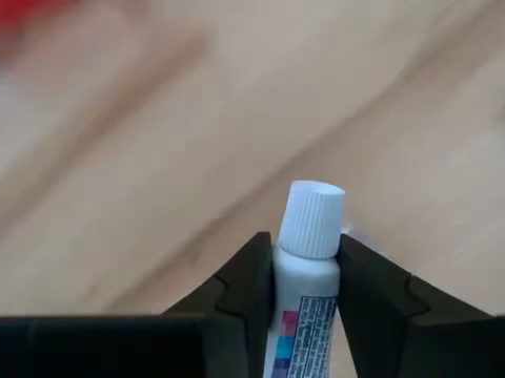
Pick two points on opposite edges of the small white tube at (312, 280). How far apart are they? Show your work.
Real size ≈ 1.7 cm
Edge pixels: (275, 278), (339, 283)
Size in the image = √((339 − 275)² + (283 − 278)²) = 64 px
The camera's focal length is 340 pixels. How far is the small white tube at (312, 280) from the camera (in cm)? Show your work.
Depth = focal length × real size ÷ size in the image = 340 × 1.7 ÷ 64 = 9.0 cm
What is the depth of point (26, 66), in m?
0.180
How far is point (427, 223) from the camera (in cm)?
16.2
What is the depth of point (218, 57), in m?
0.171
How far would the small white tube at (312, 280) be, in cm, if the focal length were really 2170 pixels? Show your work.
Depth = focal length × real size ÷ size in the image = 2170 × 1.7 ÷ 64 = 57.6 cm
